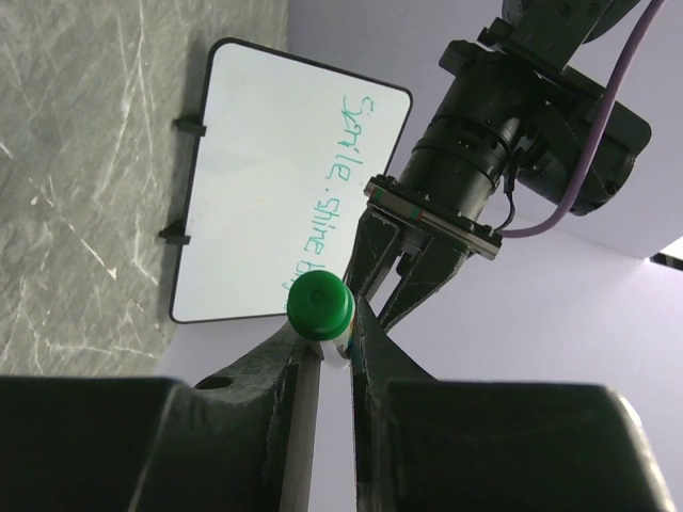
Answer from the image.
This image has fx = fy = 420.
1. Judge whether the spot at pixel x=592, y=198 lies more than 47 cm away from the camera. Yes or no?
No.
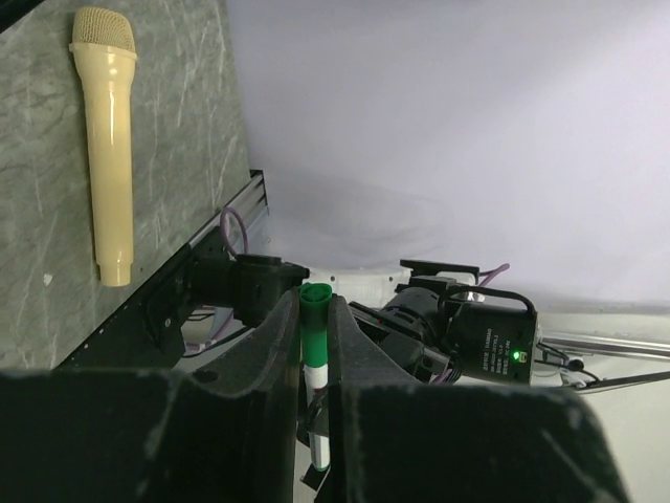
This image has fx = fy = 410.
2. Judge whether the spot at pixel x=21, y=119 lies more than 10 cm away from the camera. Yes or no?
Yes.
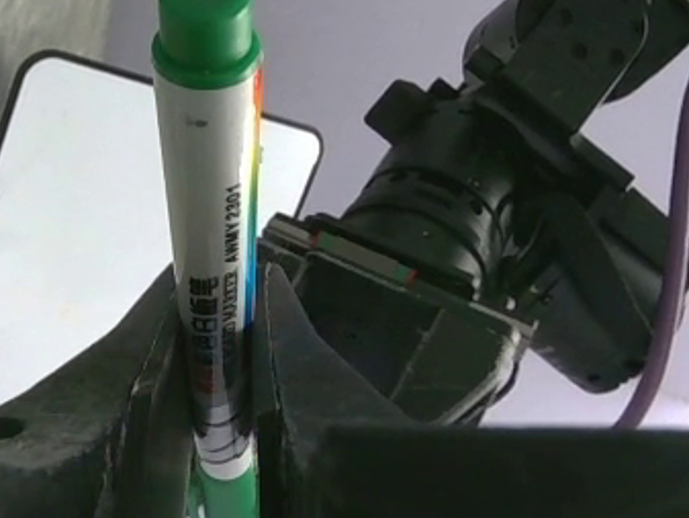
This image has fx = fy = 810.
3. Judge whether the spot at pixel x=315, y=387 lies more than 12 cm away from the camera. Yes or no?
No.
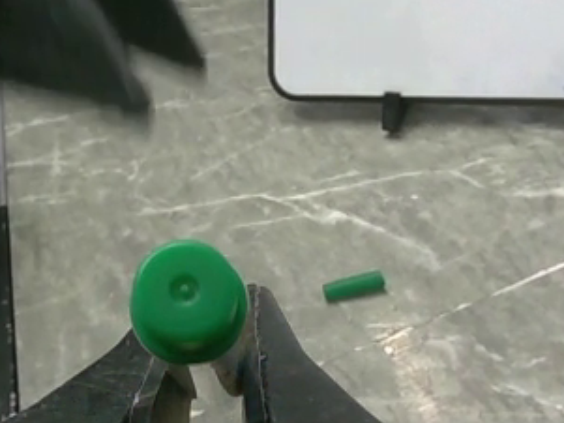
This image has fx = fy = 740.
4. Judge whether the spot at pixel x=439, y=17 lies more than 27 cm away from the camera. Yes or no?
Yes.
